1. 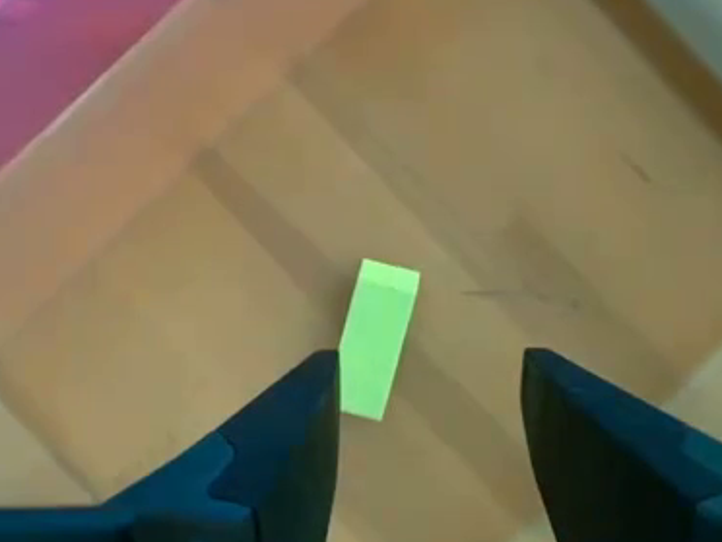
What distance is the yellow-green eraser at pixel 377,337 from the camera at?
8.0 inches
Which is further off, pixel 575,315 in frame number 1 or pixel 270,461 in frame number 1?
pixel 575,315 in frame number 1
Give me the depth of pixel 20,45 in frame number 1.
8.2 inches
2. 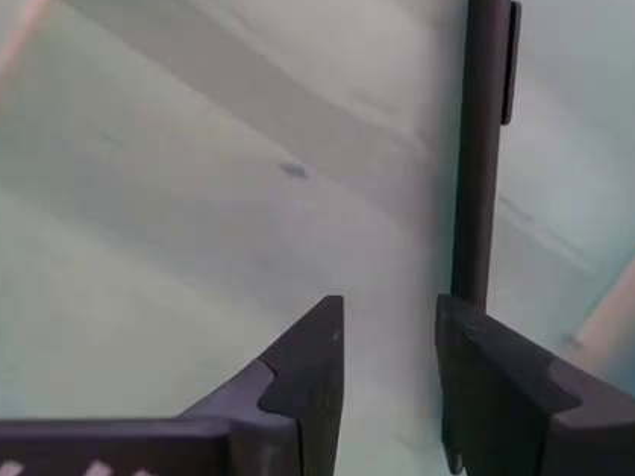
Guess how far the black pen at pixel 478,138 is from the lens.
4.9 inches
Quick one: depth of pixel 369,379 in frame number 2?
5.7 inches
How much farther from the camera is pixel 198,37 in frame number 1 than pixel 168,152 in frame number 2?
3.4 inches
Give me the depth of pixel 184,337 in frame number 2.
5.4 inches
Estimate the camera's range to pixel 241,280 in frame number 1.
8.3 inches
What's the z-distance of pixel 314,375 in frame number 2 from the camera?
2.7 inches
